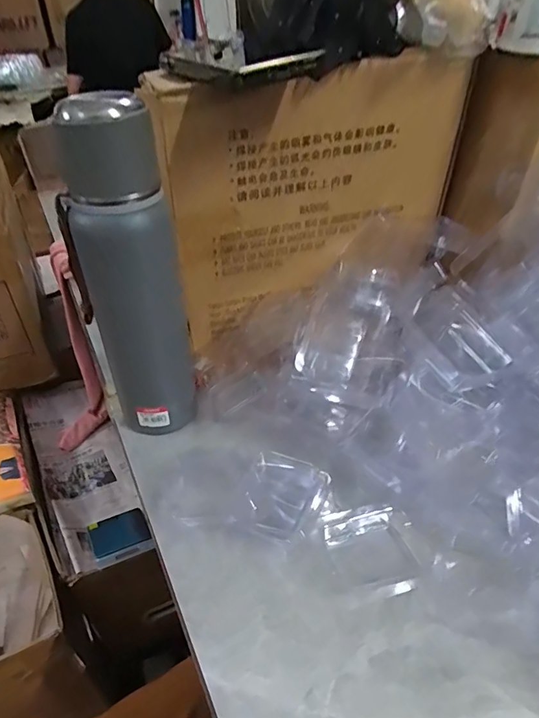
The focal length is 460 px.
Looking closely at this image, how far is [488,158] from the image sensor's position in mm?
522

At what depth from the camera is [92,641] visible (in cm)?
80.1

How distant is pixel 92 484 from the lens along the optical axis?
2.883 feet

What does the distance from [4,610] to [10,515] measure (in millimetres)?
289

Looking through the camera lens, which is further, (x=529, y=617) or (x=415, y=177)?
(x=415, y=177)

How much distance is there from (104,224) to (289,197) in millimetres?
198

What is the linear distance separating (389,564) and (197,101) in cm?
40.4

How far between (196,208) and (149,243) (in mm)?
89

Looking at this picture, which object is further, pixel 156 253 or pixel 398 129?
pixel 398 129

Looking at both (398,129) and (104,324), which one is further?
(398,129)

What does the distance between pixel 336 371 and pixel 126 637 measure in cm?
75.4

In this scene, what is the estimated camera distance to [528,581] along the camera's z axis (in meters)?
0.336

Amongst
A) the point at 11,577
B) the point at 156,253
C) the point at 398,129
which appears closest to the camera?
the point at 156,253

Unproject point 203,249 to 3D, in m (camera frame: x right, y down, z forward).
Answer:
(-0.071, -0.095, 0.498)

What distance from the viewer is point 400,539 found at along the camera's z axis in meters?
0.372

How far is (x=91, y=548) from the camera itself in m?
0.737

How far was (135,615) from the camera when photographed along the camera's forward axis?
2.667 ft

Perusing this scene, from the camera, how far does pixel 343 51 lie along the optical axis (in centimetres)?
44.5

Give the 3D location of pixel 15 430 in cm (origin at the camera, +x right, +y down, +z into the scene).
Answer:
(-53.8, 15.8, 91.0)

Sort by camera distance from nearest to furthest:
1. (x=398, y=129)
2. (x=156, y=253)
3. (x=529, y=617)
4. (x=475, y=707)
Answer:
(x=475, y=707), (x=529, y=617), (x=156, y=253), (x=398, y=129)

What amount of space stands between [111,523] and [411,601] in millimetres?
621

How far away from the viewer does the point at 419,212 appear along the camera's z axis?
1.806 feet

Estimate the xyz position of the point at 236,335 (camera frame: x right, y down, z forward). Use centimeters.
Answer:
(-4.2, -1.5, 55.5)
